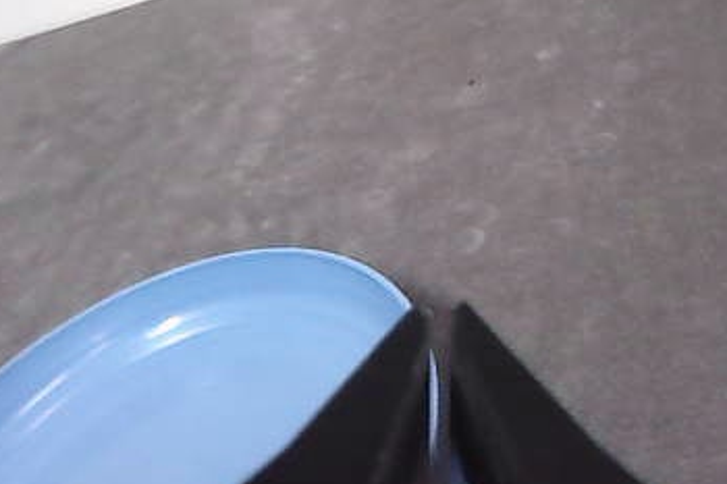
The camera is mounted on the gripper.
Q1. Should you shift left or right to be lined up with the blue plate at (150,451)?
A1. left

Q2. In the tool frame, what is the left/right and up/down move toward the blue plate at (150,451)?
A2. 0.097 m to the left, 0.151 m down

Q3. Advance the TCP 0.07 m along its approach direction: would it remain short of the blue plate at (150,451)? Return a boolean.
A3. true

